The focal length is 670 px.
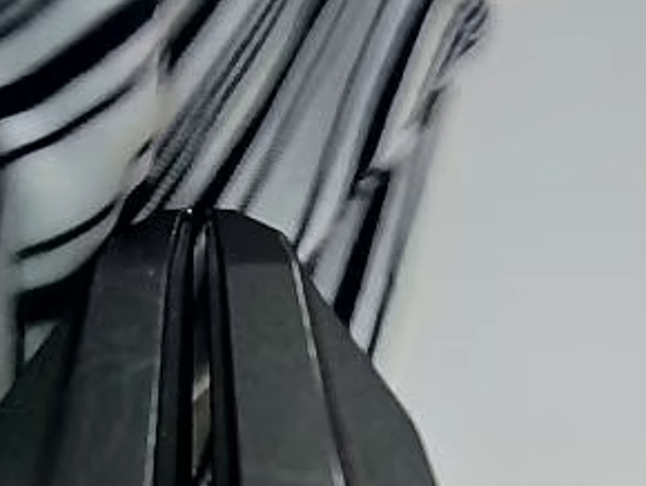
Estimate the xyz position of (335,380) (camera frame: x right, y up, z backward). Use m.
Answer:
(0.001, -0.013, -0.067)

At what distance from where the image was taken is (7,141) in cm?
7.6

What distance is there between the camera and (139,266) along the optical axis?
73mm

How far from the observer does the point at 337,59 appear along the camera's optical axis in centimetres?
12.5

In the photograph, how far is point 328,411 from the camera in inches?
2.53

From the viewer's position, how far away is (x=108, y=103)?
0.267ft

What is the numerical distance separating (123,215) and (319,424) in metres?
0.04

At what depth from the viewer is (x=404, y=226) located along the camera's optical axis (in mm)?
131

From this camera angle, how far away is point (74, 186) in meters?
0.08

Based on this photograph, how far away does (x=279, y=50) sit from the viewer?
0.12 m

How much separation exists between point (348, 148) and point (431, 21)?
33 mm

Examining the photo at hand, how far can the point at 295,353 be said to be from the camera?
0.07 metres

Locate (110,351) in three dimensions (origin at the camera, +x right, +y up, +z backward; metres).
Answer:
(-0.020, -0.011, -0.064)

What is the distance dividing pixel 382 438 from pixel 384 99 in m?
0.08

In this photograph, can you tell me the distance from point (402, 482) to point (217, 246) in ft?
0.10

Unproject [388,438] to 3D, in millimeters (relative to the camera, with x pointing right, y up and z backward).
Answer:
(6, -17, -64)
